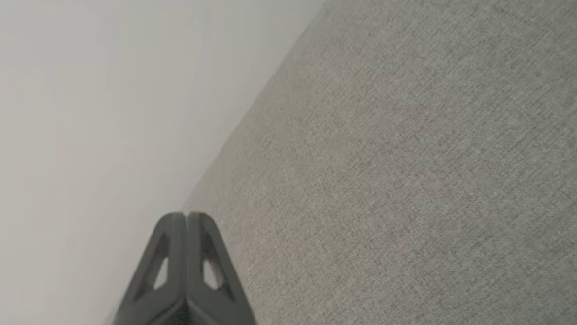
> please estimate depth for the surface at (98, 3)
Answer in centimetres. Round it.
Around 47 cm.
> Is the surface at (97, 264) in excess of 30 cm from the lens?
Yep.
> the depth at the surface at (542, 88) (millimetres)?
Around 201 mm.
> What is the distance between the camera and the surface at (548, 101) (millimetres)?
Around 197 mm.
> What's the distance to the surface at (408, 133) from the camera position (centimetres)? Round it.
Around 25 cm.
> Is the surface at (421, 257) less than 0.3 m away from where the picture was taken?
Yep.
